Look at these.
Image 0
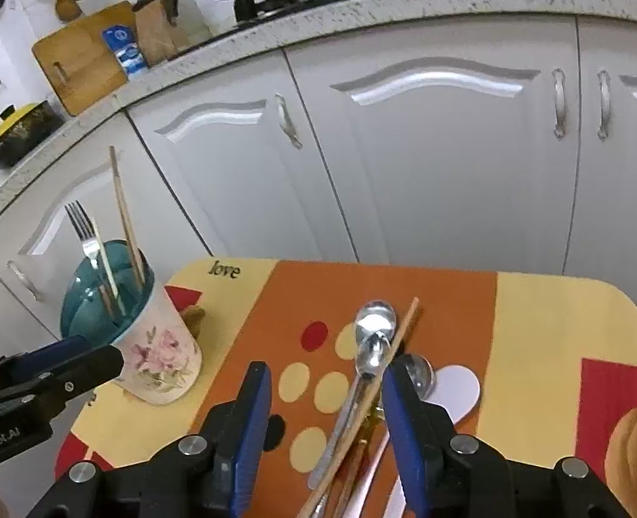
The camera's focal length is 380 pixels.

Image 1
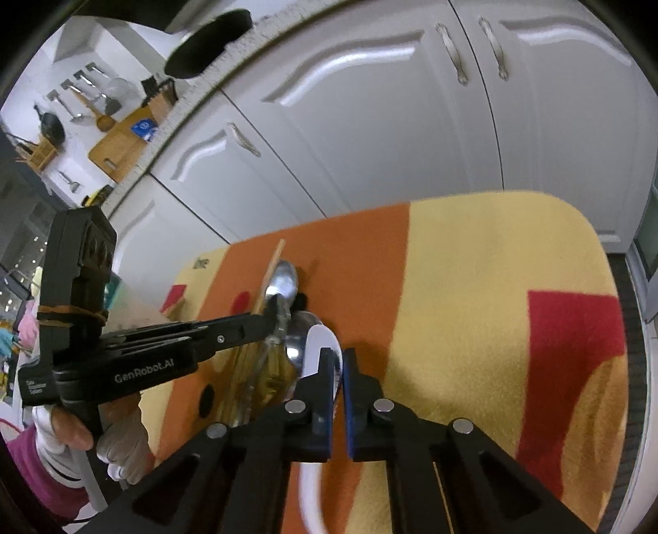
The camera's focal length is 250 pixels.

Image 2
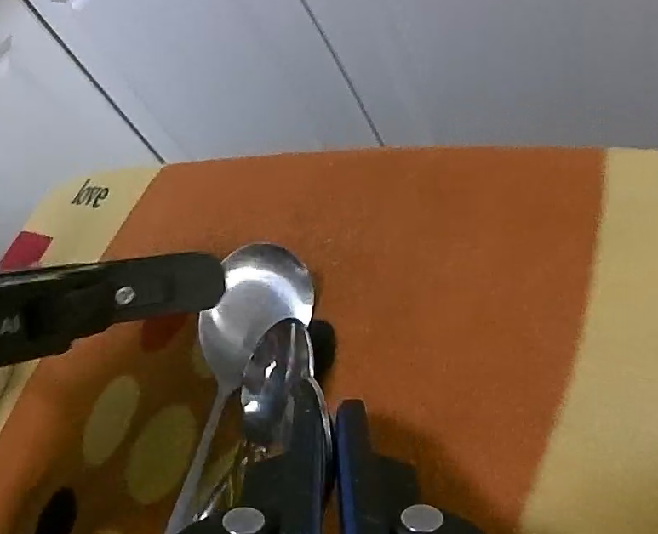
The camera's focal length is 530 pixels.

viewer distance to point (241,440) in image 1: 62 mm.
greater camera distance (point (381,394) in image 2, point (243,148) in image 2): Point (243,148) in image 2.
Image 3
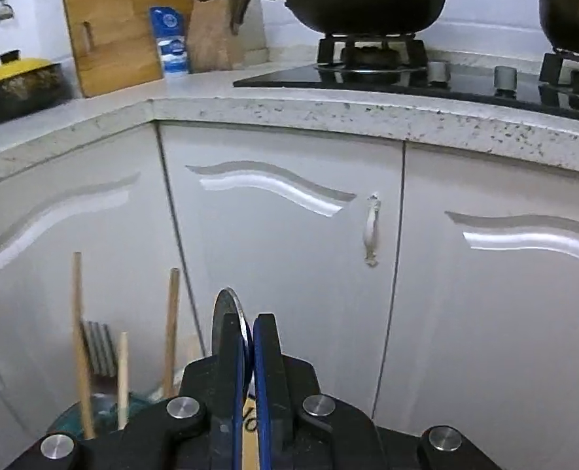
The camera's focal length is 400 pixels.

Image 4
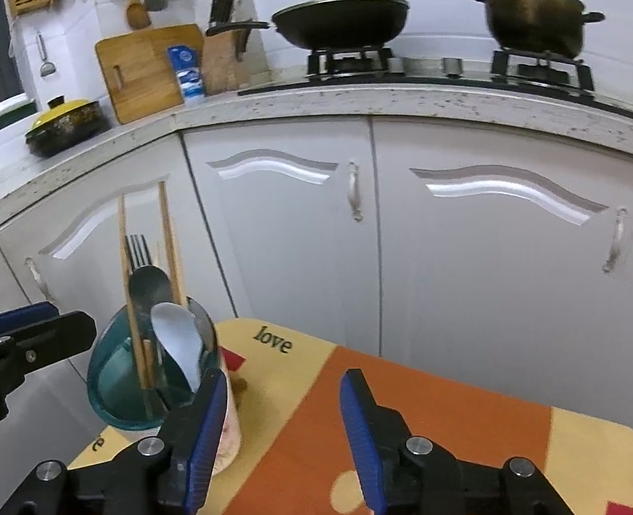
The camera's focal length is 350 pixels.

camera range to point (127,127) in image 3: 621 mm.
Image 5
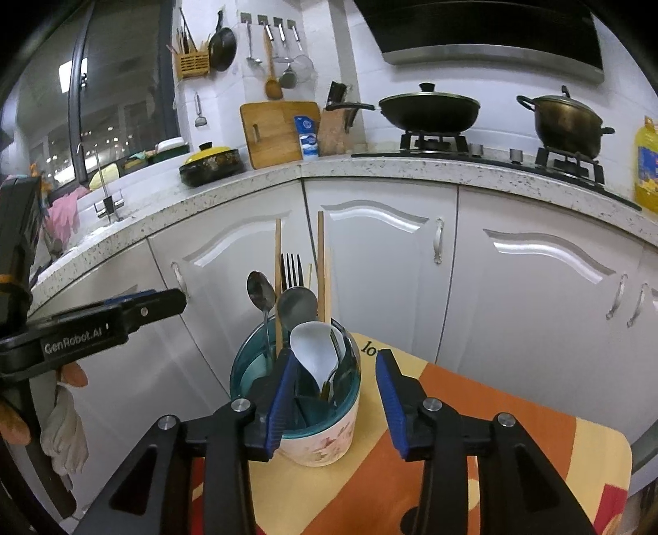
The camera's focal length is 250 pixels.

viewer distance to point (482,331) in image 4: 617 mm.
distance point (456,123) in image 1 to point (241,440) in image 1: 492 mm.
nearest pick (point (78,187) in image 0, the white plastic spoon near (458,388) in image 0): The white plastic spoon near (458,388) in image 0.
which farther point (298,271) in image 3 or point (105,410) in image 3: Point (298,271) in image 3.
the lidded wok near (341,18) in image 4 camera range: 610 mm.
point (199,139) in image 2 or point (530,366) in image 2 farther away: Point (199,139) in image 2.
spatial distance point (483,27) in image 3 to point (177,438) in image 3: 1043 mm.
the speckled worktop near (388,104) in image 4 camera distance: 475 mm.
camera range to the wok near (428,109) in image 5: 521 mm.
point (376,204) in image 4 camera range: 607 mm.
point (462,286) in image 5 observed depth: 543 mm.
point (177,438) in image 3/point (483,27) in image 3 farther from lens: Point (483,27) in image 3.
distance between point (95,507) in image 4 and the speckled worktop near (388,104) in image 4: 531 mm.
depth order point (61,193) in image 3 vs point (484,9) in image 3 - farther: Point (484,9) in image 3.
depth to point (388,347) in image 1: 153 mm.
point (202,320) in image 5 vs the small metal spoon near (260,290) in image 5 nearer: The small metal spoon near (260,290) in image 5.
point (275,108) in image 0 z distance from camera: 635 mm.
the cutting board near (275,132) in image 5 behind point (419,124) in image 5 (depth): 262 mm.
